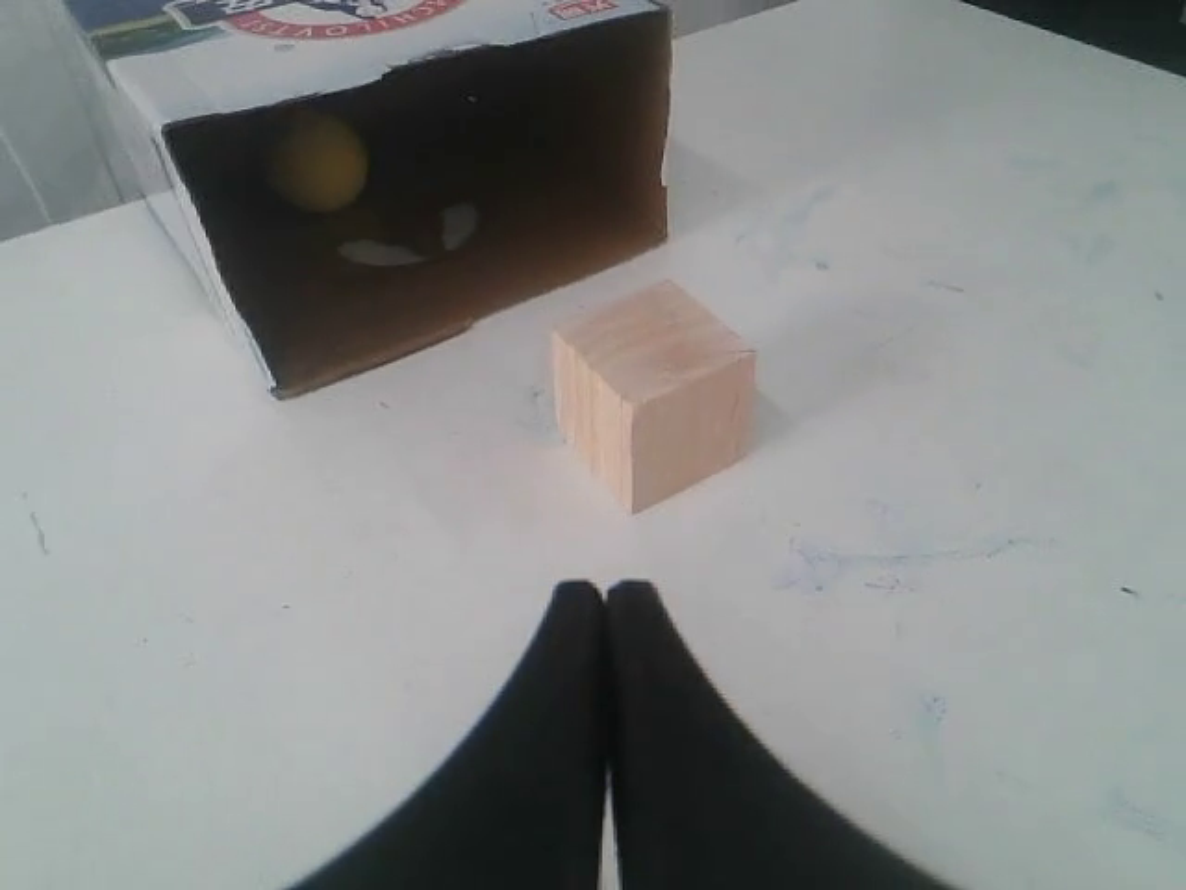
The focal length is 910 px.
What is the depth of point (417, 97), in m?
0.401
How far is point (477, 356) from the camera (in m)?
0.457
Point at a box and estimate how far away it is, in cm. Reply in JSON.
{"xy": [508, 119], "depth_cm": 43.7}
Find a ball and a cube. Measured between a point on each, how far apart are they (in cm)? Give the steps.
Ball: at (319, 162), depth ≈ 39.2 cm
Cube: at (656, 381), depth ≈ 34.5 cm
Offset across the image ≈ 17.0 cm
Depth offset = 39.2 - 34.5 = 4.7 cm
Distance = sqrt(offset across the image^2 + depth offset^2) = sqrt(17.0^2 + 4.7^2) = 17.6 cm
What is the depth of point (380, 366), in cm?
45.3
